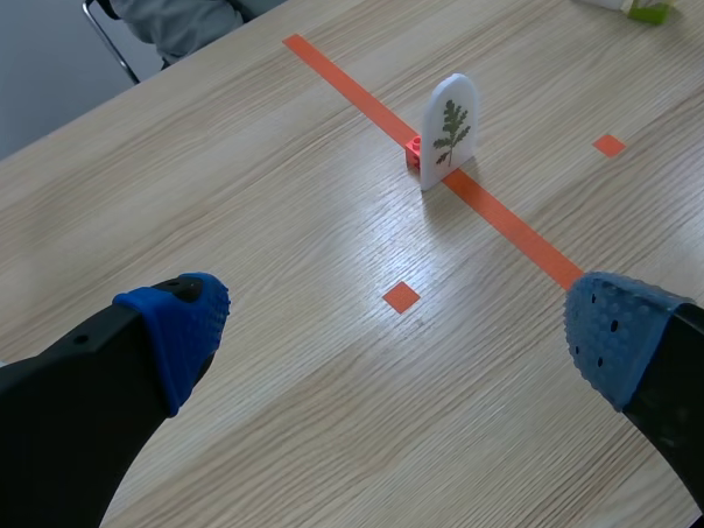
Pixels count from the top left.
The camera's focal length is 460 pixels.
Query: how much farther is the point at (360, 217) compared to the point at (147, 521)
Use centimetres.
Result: about 8.5 cm
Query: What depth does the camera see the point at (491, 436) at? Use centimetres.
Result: about 27.9 cm
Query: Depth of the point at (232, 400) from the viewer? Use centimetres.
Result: about 31.8 cm
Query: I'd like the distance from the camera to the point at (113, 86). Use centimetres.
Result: about 94.5 cm
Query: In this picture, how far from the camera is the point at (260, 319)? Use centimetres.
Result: about 34.4 cm
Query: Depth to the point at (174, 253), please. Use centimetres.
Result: about 38.6 cm
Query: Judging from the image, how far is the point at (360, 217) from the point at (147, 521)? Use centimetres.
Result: about 25.9 cm
